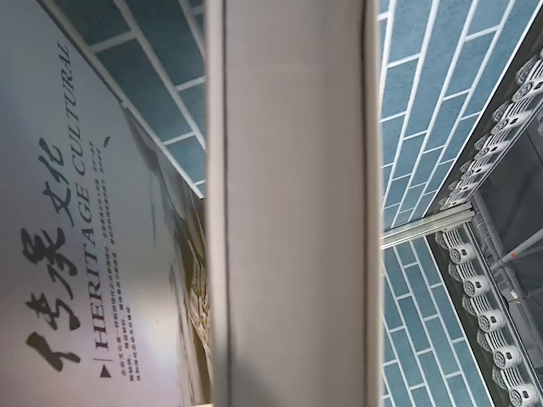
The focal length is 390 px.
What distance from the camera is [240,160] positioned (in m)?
0.073

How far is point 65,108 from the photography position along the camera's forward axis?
0.604ft

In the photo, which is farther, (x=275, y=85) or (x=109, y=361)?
(x=109, y=361)

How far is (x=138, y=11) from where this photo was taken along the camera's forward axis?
1.037 feet

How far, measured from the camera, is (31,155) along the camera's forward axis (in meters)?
0.149

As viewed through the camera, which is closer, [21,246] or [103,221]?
[21,246]

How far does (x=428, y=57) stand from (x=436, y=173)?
1.066 ft

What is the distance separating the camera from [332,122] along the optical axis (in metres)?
0.074

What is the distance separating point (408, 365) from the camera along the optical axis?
0.841 metres

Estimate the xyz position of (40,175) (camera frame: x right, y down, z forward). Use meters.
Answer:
(-0.082, -0.008, 0.149)

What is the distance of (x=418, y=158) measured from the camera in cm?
64.6

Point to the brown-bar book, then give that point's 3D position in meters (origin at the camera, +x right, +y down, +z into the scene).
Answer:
[294, 189], at (0.004, -0.002, 0.072)

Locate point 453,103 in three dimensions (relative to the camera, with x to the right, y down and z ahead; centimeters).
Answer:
(24.2, -11.9, 52.9)

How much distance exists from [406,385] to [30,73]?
2.896 feet

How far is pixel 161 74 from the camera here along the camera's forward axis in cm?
36.9

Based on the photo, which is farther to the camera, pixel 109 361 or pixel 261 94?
pixel 109 361

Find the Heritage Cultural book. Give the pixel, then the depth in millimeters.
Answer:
(62, 248), 145 millimeters

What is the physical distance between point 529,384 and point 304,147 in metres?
0.974

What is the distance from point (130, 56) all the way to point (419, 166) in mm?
498
